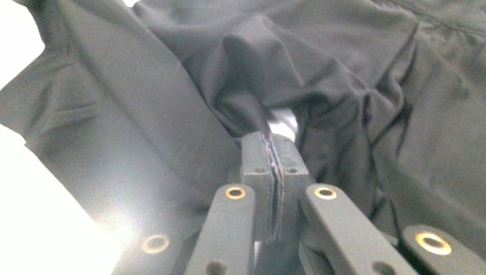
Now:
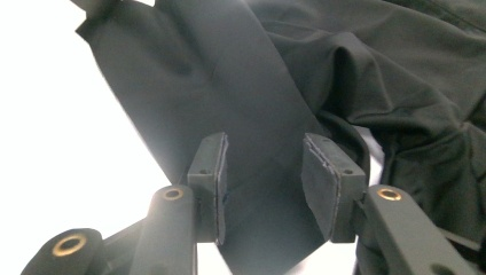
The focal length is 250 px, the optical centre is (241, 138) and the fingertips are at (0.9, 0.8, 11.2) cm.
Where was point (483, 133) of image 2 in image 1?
[384, 99]
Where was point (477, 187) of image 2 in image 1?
[369, 152]
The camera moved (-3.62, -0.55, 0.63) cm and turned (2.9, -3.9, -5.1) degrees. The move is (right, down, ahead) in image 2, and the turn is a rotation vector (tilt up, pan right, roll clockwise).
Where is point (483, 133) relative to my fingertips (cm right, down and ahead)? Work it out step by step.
In image 1: (384, 99)
Lens distortion: small
Corrected for the turn = (384, 99) rotated by (-2.9, 3.9, 5.1) degrees = (409, 125)
Disparity in x = 409 − 483 = -74 px
Pixels from centre = 409 − 241 = 168 px
Depth = (focal length × move right − pixels from centre × move ahead) / disparity = (250 × (-3.62) − 168 × 0.63) / (-74) = (-905 − 105.84) / (-74) = -1010.84 / (-74) = 13.7 cm
Right of the camera = (x − centre x) × depth / focal length = (483 − 241) × 13.7 / 250 = 13.3 cm
Down from the camera = (y − centre y) × depth / focal length = (133 − 138) × 13.7 / 250 = -0.3 cm
Offset = (right, down, depth) − fingertips = (13.3, -0.3, 13.7) − (0.9, 0.8, 11.2) = (12.4, -1.1, 2.5) cm
Between the fingers? no
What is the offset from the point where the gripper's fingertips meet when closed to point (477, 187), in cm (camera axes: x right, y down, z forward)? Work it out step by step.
In image 1: (369, 152)
Lens distortion: small
Corrected for the turn = (369, 152) rotated by (-2.9, 3.9, 5.1) degrees = (390, 178)
Disparity in x = 390 − 477 = -87 px
Pixels from centre = 390 − 241 = 149 px
Depth = (focal length × move right − pixels from centre × move ahead) / disparity = (250 × (-3.62) − 149 × 0.63) / (-87) = (-905 − 93.87) / (-87) = -998.87 / (-87) = 11.5 cm
Right of the camera = (x − centre x) × depth / focal length = (477 − 241) × 11.5 / 250 = 10.9 cm
Down from the camera = (y − centre y) × depth / focal length = (187 − 138) × 11.5 / 250 = 2.3 cm
Offset = (right, down, depth) − fingertips = (10.9, 2.3, 11.5) − (0.9, 0.8, 11.2) = (10.0, 1.5, 0.3) cm
Between the fingers? no
